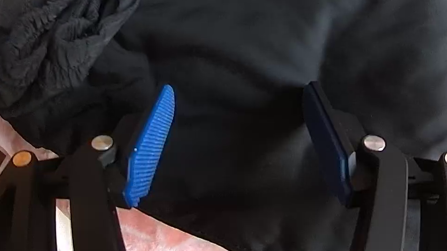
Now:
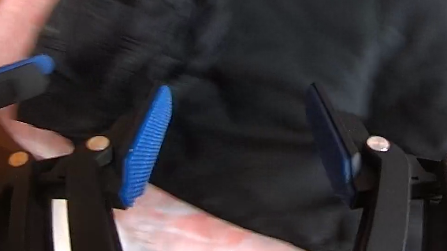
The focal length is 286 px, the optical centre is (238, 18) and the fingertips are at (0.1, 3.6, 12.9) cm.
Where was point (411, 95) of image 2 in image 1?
[378, 69]
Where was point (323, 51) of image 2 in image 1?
[268, 17]
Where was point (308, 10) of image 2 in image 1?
out of view
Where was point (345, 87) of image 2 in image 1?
[294, 58]
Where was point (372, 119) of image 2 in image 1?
[331, 98]
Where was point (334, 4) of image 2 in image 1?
out of view
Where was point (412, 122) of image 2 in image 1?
[380, 103]
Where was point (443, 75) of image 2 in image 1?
[417, 46]
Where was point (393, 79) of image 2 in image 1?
[353, 50]
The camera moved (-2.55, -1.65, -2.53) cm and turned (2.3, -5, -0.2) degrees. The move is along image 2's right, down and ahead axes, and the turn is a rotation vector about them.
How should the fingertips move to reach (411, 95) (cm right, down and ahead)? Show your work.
In image 1: (378, 69)
Lens distortion: too large to triangulate
Depth ~ 15.8 cm
Right of the camera ~ 11.3 cm
Down from the camera ~ 5.0 cm
Offset = (right, down, depth) - fingertips = (11.3, 5.0, 15.8) - (0.1, 3.6, 12.9) = (11.2, 1.4, 2.9) cm
If I closed now, would that point be between the fingertips? no
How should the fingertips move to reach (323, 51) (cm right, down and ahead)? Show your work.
In image 1: (268, 17)
Lens distortion: too large to triangulate
Depth ~ 18.3 cm
Right of the camera ~ 5.6 cm
Down from the camera ~ 2.2 cm
Offset = (right, down, depth) - fingertips = (5.6, 2.2, 18.3) - (0.1, 3.6, 12.9) = (5.5, -1.4, 5.4) cm
If I closed now, would that point be between the fingertips? no
